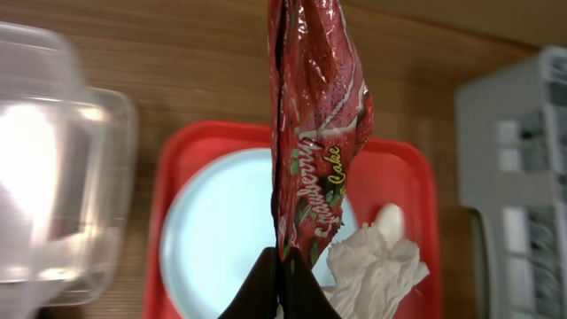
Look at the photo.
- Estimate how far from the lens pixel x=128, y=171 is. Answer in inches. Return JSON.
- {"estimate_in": 10.5}
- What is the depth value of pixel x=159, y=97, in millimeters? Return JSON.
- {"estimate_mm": 289}
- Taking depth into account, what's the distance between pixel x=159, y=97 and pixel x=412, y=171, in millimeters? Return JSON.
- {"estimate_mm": 293}
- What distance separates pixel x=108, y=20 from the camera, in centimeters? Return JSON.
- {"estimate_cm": 29.0}
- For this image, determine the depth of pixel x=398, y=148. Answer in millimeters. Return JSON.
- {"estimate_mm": 331}
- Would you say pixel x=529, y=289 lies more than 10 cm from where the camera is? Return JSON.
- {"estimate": true}
